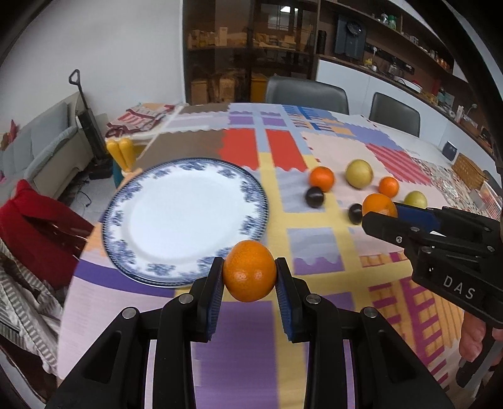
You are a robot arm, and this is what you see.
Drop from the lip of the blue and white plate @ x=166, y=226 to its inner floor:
0.5 inches
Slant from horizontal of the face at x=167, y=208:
2 degrees
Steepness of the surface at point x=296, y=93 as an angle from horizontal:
63 degrees
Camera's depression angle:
44 degrees
